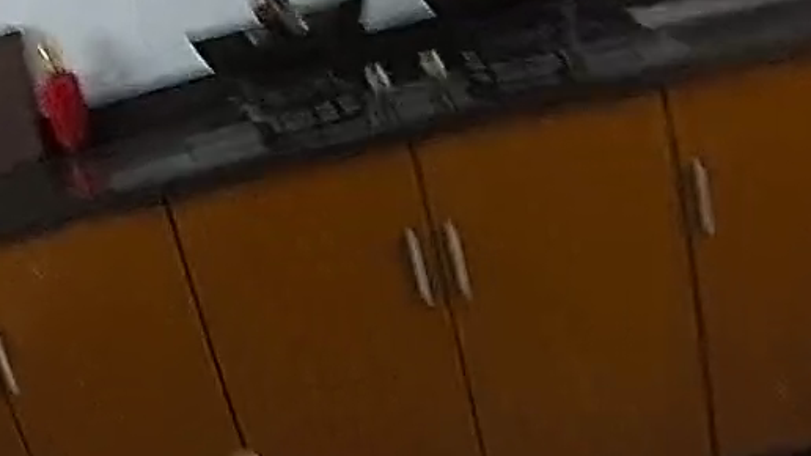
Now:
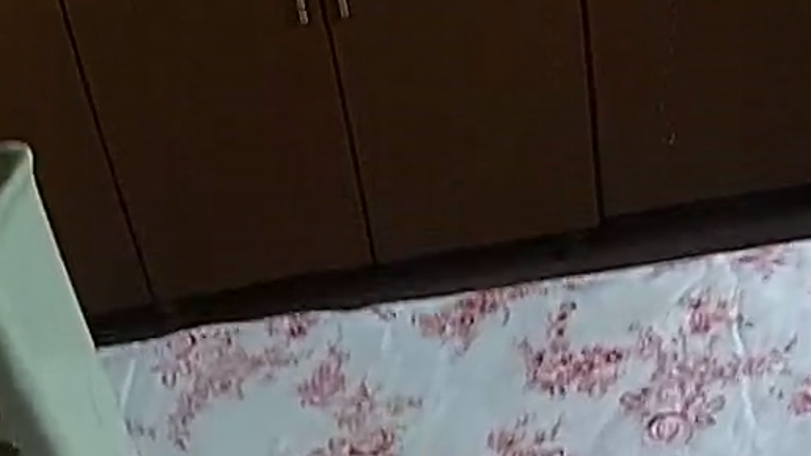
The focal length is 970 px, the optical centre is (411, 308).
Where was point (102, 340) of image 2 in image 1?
out of view
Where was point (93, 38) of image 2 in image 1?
[222, 315]
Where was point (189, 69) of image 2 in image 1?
[316, 346]
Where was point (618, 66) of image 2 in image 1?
[728, 326]
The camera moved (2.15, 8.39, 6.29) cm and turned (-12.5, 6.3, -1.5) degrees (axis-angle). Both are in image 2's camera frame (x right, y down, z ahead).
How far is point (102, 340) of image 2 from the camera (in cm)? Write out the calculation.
In image 1: out of view, so can't triangulate
Estimated depth ≈ 161.7 cm
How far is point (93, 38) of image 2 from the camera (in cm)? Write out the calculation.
In image 1: (222, 315)
Lens distortion: too large to triangulate
Estimated depth ≈ 132.5 cm
